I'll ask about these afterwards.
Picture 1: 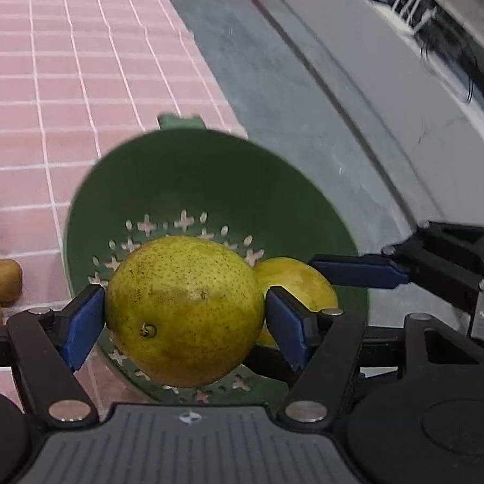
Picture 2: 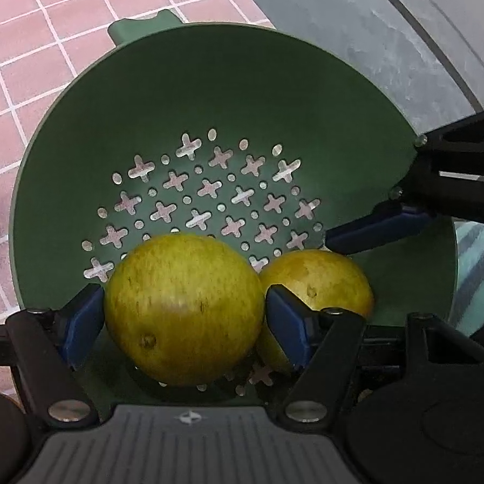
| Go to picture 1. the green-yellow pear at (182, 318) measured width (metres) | 0.05 |
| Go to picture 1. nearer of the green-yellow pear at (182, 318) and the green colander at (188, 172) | green-yellow pear |
